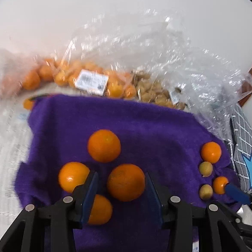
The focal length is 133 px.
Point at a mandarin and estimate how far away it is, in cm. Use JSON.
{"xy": [125, 182], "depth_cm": 13.2}
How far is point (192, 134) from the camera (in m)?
0.247
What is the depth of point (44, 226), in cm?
6.1
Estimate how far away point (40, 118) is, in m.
0.139
